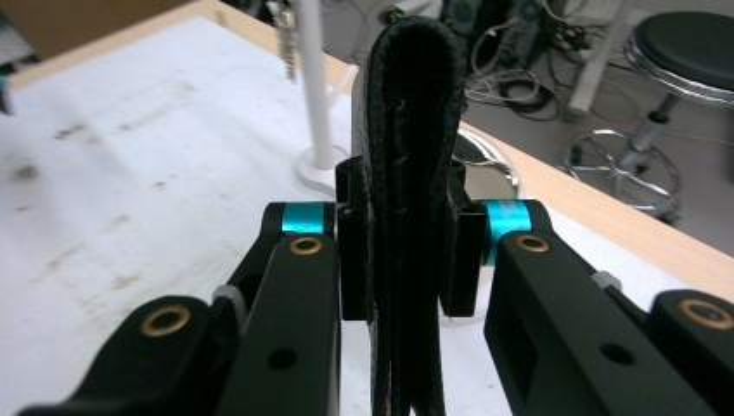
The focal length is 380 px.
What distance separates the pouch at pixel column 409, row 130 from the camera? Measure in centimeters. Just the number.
8.8
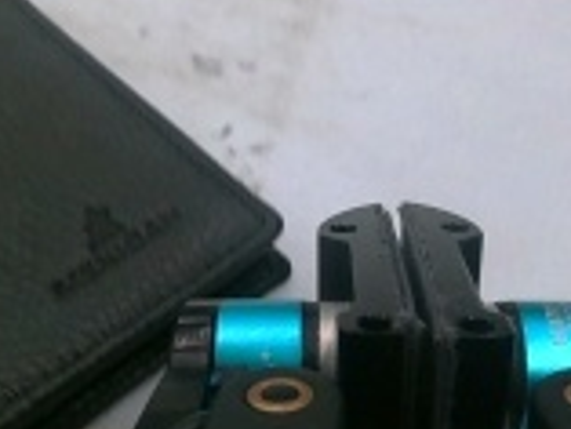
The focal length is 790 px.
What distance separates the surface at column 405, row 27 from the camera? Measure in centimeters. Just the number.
21.0
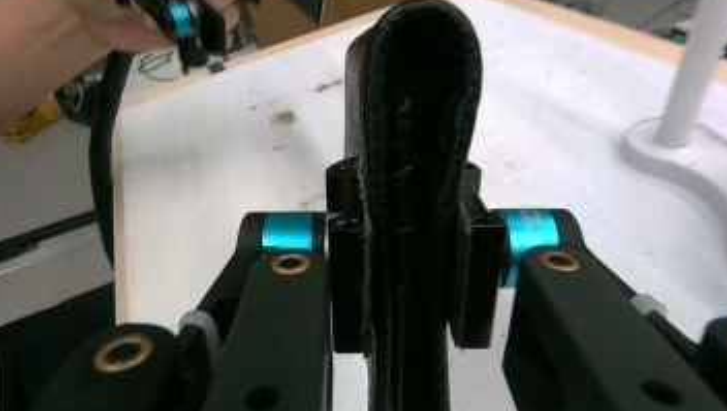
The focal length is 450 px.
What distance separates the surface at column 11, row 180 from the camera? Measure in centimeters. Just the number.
198.1
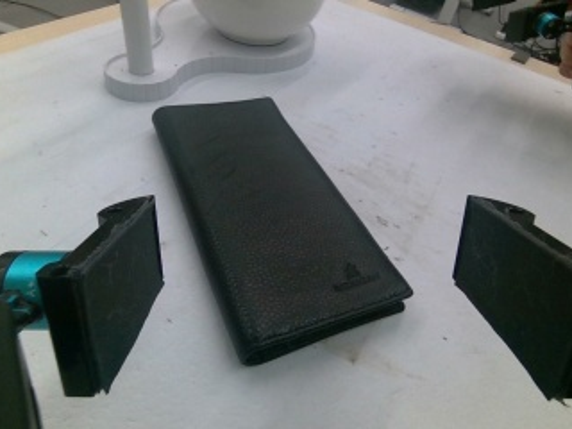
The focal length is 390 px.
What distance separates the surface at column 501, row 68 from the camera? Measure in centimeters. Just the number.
48.1
